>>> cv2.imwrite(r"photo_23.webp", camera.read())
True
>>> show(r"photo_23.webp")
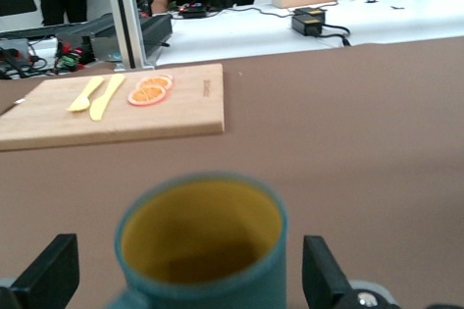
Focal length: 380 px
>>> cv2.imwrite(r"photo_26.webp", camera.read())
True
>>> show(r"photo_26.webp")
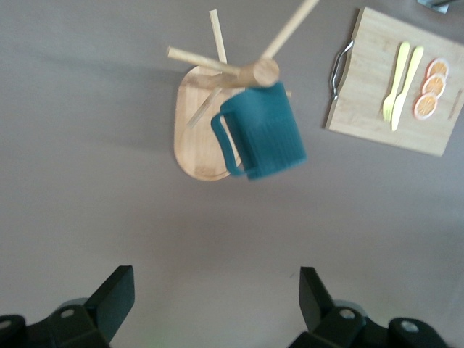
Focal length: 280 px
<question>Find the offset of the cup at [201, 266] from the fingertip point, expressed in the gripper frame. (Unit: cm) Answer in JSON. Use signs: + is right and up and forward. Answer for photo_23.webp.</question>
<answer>{"right_cm": 0, "up_cm": -2, "forward_cm": 4}</answer>
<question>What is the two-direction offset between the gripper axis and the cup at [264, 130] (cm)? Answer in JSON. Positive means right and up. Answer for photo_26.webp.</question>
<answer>{"right_cm": 4, "up_cm": 10}</answer>
